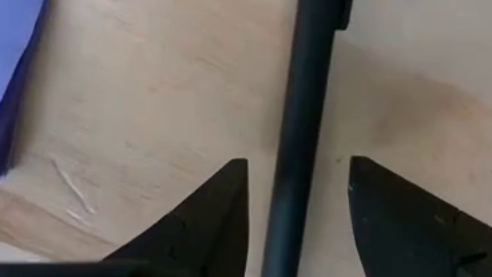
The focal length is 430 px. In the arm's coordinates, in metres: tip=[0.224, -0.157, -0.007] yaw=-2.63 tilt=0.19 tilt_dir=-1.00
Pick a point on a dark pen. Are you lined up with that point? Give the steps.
Dark pen: pixel (306, 88)
Where the gripper would land: (306, 179)
Gap right in the picture ~ 0.000 m
Gap up in the picture ~ 0.023 m
Picture right, in the arm's axes = (cos(yaw), sin(yaw)) = (cos(-2.63), sin(-2.63)) = (-0.872, -0.490)
Picture up, in the arm's axes = (-sin(yaw), cos(yaw)) = (0.490, -0.872)
Move = gap right * picture right + gap up * picture up = 0.000 * (-0.872, -0.490) + 0.023 * (0.490, -0.872) = (0.011, -0.020) m
Goal = tip + move = (0.224, -0.157) + (0.011, -0.020) = (0.235, -0.177) m
Length of the move = sqrt(0.011**2 + (-0.020)**2) = 0.023 m
Lined up (within 0.02 m)? 0.023 >= 0.02, so no
